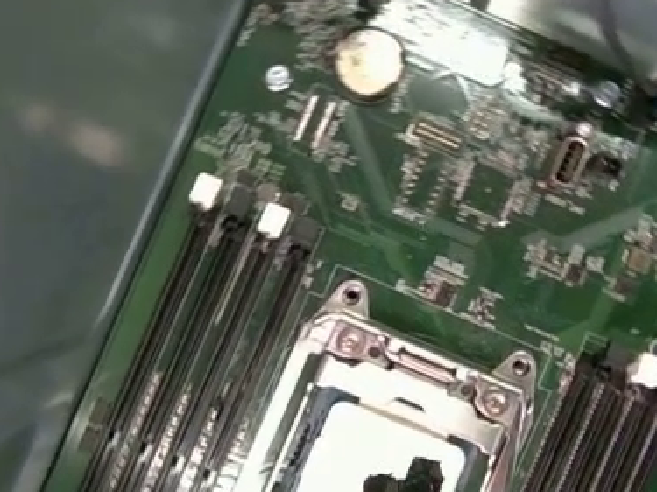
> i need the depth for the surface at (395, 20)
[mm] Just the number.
211
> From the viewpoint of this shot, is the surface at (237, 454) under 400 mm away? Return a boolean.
True
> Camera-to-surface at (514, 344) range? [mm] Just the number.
212
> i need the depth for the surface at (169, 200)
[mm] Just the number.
212
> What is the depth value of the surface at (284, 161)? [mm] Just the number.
213
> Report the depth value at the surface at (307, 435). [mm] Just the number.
207
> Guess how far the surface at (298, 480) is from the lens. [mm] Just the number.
206
